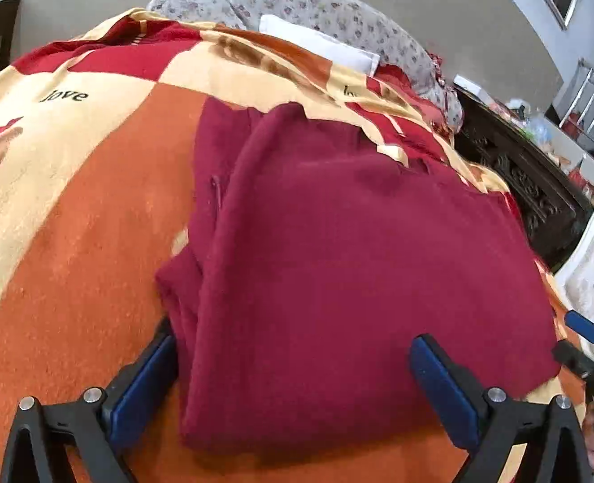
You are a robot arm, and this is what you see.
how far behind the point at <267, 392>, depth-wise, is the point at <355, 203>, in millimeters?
84

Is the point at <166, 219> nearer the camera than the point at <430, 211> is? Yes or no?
Yes

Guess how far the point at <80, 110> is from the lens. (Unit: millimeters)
146

